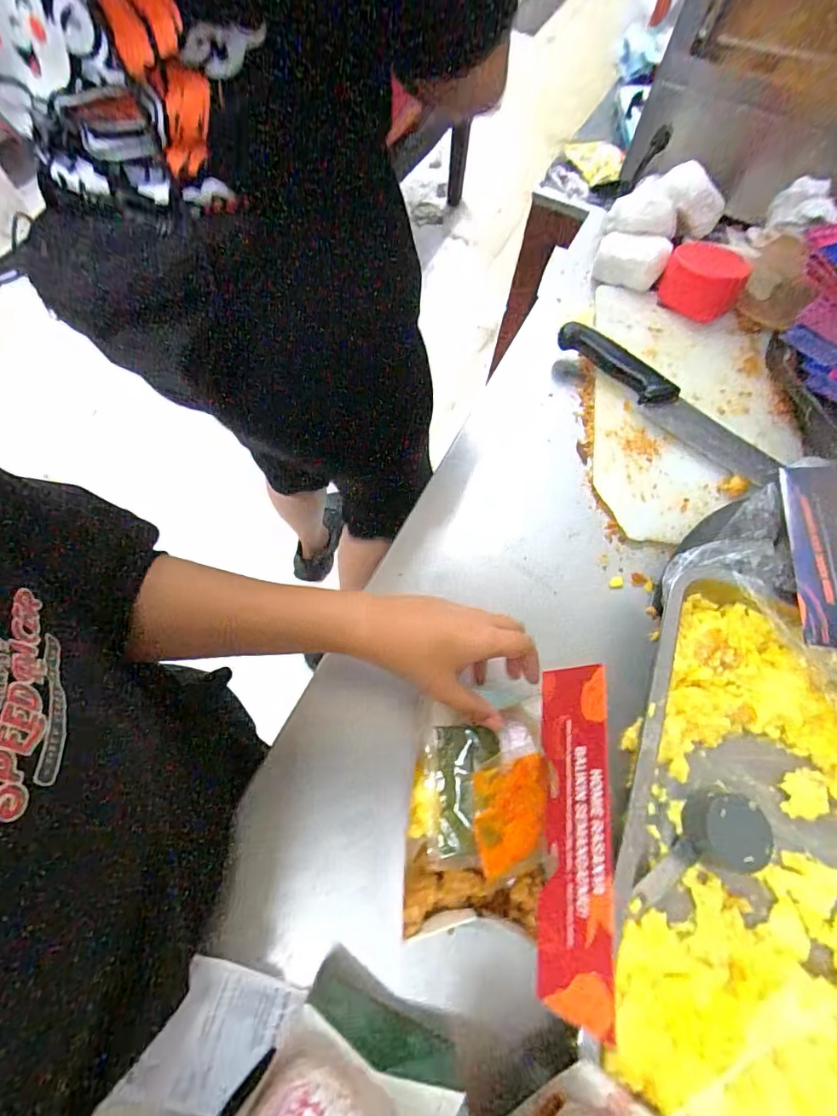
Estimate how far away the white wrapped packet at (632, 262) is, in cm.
62.7
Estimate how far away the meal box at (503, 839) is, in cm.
32.6
